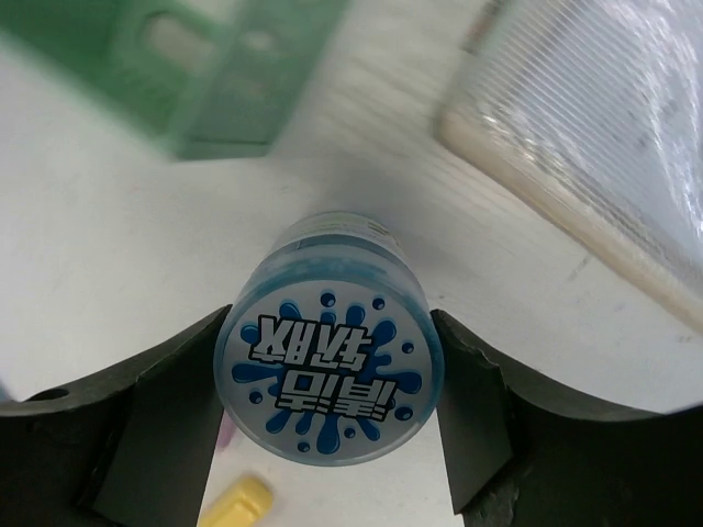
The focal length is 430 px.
How far from the camera would you say the surface at (625, 113) is? (in cm) Roughly is fine. -> 18
How far from the camera would you say the surface at (527, 165) is? (in cm) Roughly is fine. -> 19
How far from the camera would you say the surface at (85, 149) is? (in cm) Roughly is fine. -> 21
How far from the camera would you say the surface at (501, 381) is? (in cm) Roughly is fine. -> 8
How far from the camera would you say the surface at (191, 448) is? (in cm) Roughly is fine. -> 10
How far from the camera would you say the surface at (188, 495) is? (in cm) Roughly is fine. -> 10
What's the range from the camera to the surface at (104, 63)? (in cm) Roughly is fine. -> 18
Between the surface at (85, 149) and the surface at (625, 113), how far is it? (in cm) Roughly is fine. -> 25
